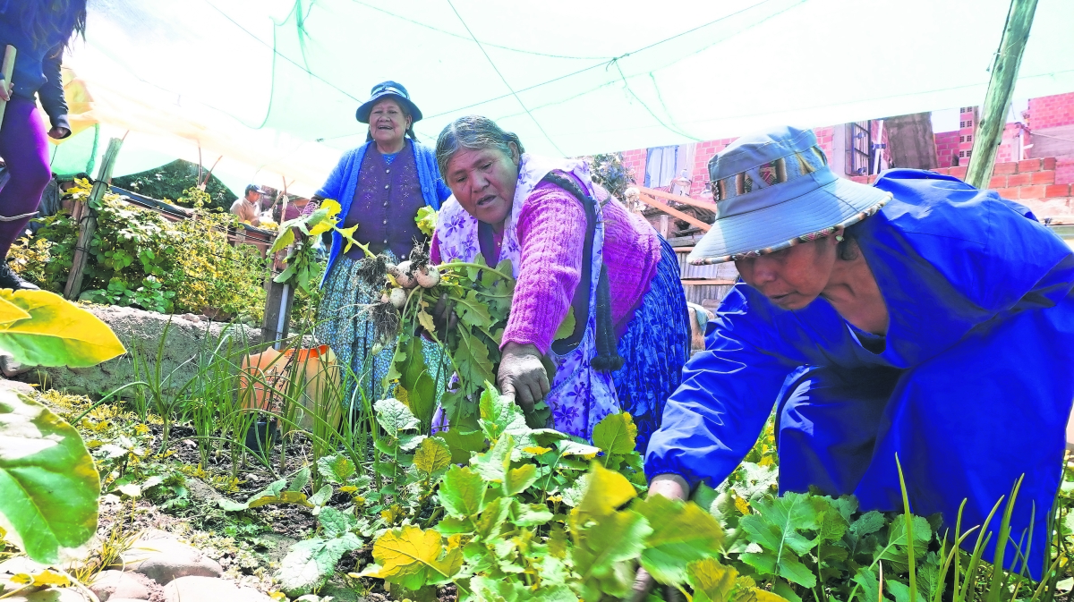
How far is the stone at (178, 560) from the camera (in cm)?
94.9
